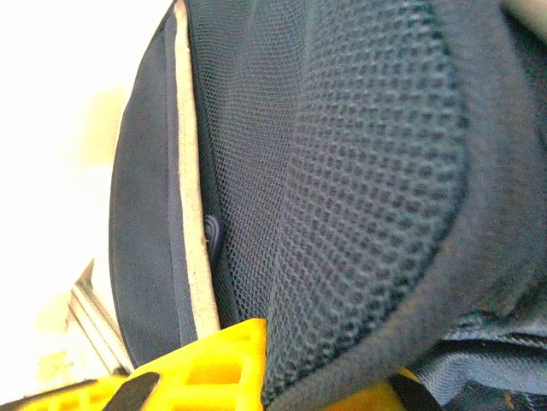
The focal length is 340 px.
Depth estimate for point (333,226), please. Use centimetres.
approx. 6.9 cm
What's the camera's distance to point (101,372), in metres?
approx. 0.471 m
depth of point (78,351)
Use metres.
approx. 0.533 m
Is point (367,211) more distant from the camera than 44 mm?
yes
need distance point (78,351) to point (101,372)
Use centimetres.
approx. 9.2 cm
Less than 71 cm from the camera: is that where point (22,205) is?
yes
